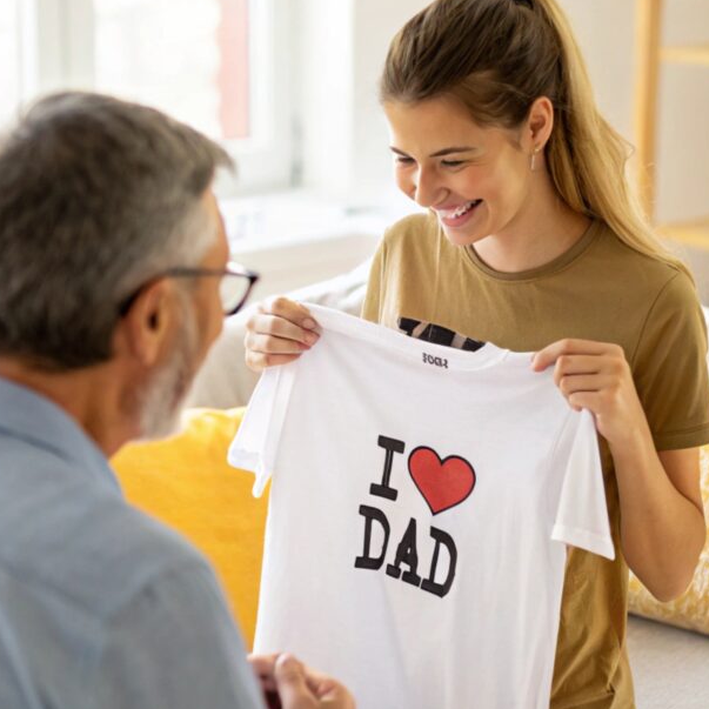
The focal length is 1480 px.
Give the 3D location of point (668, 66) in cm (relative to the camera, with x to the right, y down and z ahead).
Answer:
(91, -83, 431)

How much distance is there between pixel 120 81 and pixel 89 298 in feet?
8.60

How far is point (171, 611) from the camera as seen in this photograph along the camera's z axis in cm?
92

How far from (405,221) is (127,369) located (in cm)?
86

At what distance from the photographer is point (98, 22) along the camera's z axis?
11.2 feet

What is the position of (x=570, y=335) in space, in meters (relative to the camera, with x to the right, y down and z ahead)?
(0.24, -0.02, 1.65)

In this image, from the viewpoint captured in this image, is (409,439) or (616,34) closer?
(409,439)

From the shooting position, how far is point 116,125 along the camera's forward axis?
100 cm

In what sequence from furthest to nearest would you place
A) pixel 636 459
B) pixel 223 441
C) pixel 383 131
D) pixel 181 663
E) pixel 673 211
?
pixel 673 211 > pixel 383 131 > pixel 223 441 > pixel 636 459 > pixel 181 663

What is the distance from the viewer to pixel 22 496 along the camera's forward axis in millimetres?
945

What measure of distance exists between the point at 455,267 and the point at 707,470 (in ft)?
2.55

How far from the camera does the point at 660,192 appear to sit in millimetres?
4380

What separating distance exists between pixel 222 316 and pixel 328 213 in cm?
262

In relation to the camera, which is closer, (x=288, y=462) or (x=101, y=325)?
(x=101, y=325)

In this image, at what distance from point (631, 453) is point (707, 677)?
827 mm

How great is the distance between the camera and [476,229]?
1651mm

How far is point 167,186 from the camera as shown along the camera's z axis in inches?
39.6

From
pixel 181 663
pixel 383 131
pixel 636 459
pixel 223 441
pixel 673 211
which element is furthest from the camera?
pixel 673 211

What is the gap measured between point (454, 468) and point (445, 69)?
0.44 metres

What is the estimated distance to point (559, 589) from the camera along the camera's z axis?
1541 mm

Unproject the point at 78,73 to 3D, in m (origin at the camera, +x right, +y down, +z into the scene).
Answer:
(-0.62, -0.63, 3.33)

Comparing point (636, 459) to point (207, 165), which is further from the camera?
point (636, 459)

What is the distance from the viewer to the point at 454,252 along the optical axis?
1777 mm
